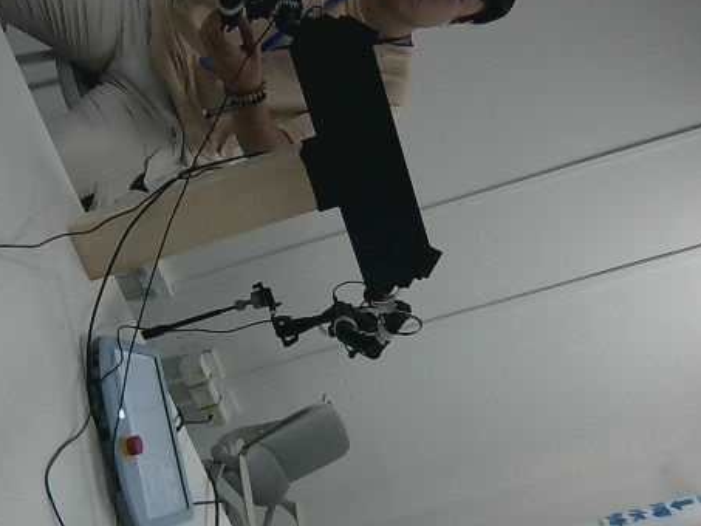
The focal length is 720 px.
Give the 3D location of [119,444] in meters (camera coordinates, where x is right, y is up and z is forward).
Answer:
(-0.333, -0.263, 1.025)

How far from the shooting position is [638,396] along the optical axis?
278.4cm

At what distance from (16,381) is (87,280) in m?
0.301

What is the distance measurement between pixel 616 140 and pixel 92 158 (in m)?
1.798

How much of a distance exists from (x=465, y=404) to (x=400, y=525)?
61.2 cm

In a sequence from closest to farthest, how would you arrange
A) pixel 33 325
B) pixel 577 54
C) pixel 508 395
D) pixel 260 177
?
pixel 33 325, pixel 260 177, pixel 577 54, pixel 508 395

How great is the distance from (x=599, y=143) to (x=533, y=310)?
0.632 meters

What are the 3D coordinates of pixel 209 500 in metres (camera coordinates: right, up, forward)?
(-0.265, -0.446, 1.340)

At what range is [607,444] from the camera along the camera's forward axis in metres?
2.853

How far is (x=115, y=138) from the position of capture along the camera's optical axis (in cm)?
134.5

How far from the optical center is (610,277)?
2613 millimetres

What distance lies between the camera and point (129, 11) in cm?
142.6

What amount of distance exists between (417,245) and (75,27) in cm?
79.6

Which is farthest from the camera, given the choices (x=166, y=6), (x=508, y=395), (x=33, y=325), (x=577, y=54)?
(x=508, y=395)

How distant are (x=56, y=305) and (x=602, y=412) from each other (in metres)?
2.313

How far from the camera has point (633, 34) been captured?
232.6 centimetres

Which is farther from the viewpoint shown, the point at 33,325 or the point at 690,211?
the point at 690,211

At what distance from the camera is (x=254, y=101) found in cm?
134.6

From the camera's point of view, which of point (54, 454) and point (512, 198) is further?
point (512, 198)

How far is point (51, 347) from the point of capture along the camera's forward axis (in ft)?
3.220

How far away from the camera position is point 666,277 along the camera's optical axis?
103.14 inches

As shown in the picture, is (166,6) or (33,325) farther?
(166,6)

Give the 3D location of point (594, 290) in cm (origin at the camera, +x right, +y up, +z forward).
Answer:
(87.5, -9.7, 262.9)
